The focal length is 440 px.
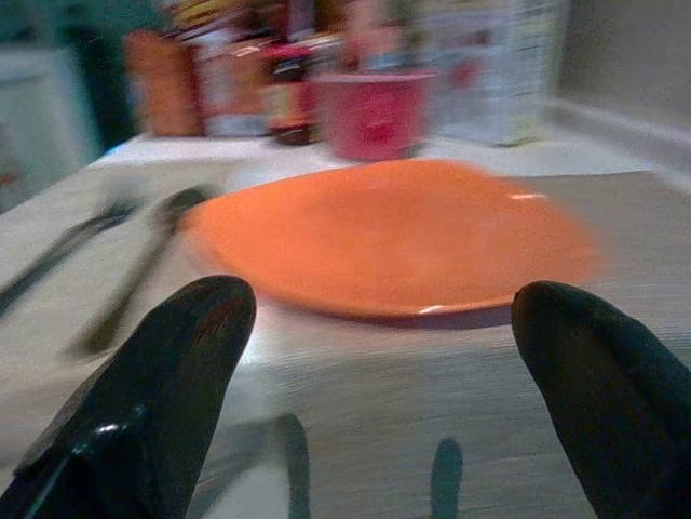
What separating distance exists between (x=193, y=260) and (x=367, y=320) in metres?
0.117

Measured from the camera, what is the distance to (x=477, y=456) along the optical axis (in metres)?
0.225

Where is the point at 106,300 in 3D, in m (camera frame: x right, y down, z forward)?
(-0.124, 0.021, 0.222)

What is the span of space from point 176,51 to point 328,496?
49.0cm

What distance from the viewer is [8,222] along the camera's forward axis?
305mm

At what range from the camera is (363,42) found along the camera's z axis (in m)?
0.431

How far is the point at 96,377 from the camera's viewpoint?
0.204ft

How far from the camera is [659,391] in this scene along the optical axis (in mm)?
61

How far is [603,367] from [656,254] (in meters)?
0.236

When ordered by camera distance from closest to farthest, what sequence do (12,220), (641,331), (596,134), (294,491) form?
(641,331)
(294,491)
(12,220)
(596,134)

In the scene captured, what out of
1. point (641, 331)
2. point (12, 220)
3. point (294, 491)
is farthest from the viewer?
point (12, 220)

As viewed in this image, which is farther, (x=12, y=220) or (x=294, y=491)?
(x=12, y=220)

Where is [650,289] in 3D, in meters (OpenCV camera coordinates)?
(0.157, 0.016, 0.227)

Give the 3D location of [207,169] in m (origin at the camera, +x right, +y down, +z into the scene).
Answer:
(-0.137, -0.086, 0.420)

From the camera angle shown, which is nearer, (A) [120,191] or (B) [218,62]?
(A) [120,191]

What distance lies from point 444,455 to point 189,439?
0.184m

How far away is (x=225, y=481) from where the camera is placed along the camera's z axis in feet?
0.745

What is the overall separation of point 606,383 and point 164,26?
590 mm

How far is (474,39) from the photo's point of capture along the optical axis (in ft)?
1.471

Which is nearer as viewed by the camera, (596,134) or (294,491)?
(294,491)

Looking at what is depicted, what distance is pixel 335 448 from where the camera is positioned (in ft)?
0.703

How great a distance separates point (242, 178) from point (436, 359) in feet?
0.895

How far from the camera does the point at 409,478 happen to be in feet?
0.761
